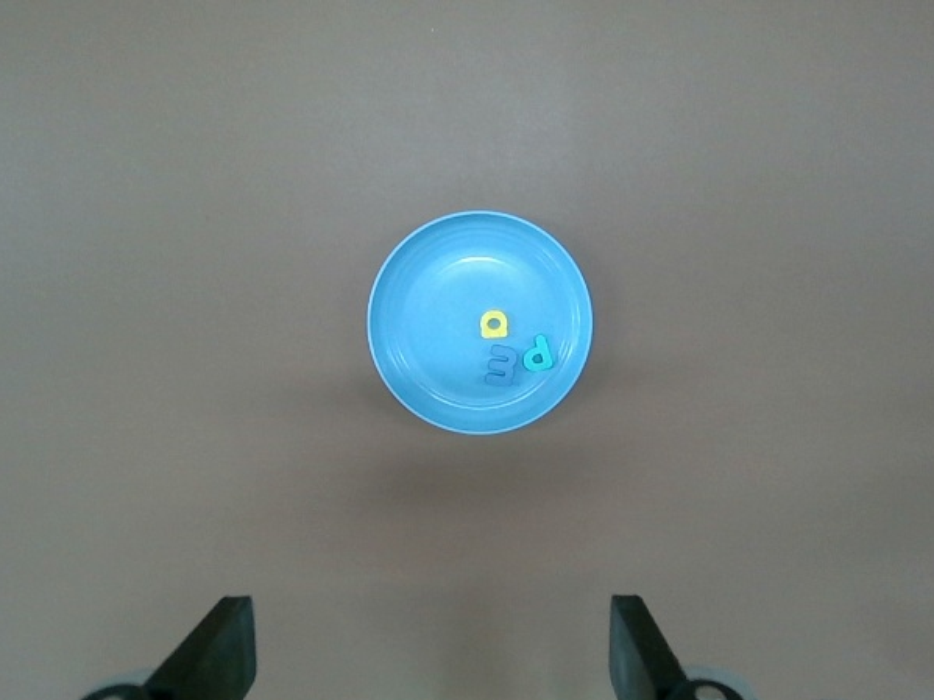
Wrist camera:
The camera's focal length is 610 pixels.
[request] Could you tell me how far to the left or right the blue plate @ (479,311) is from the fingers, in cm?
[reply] right 1.6 centimetres
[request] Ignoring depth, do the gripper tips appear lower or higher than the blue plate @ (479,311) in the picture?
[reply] lower
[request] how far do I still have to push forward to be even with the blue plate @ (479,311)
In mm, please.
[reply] roughly 393 millimetres
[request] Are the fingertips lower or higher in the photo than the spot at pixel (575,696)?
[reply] higher
